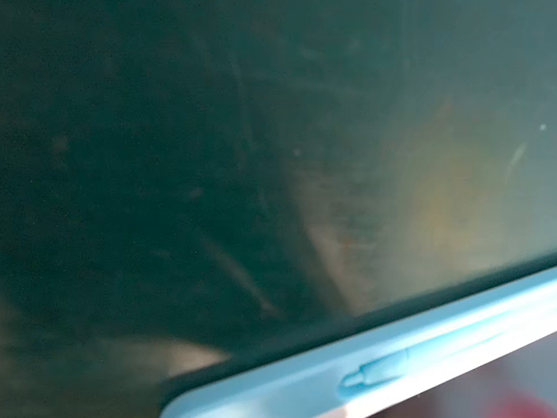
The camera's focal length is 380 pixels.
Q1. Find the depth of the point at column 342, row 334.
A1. 7.9 cm

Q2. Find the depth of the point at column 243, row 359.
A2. 7.3 cm

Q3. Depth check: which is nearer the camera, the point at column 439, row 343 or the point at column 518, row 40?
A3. the point at column 518, row 40

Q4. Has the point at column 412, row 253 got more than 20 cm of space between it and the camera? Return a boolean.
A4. false

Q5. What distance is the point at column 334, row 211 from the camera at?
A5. 6.2 cm

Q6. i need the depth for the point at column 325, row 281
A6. 6.9 cm

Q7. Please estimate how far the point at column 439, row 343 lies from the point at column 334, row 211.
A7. 4.8 cm

